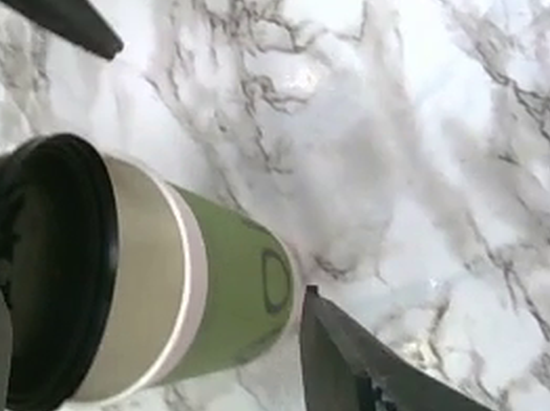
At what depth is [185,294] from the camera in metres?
0.259

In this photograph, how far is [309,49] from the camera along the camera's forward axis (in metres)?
0.375

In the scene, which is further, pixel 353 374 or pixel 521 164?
pixel 521 164

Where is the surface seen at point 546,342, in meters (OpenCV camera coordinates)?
(0.098, 0.050, 0.311)

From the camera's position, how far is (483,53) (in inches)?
13.29

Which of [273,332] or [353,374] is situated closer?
[353,374]

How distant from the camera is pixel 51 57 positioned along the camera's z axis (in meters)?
0.453

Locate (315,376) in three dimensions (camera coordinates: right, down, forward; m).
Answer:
(0.006, 0.027, 0.132)

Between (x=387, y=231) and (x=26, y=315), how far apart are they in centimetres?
16.2

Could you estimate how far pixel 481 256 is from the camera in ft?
1.073

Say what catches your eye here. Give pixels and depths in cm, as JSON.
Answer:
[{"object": "cup", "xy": [234, 294], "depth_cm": 29.1}]

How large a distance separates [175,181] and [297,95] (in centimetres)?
7.4

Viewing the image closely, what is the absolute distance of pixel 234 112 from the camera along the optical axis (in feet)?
1.278

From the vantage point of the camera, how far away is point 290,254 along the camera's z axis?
365 mm

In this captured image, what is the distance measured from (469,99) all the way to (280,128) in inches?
3.32

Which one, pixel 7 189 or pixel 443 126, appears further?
pixel 443 126

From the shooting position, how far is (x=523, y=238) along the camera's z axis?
320 mm

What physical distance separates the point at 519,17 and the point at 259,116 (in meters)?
0.118
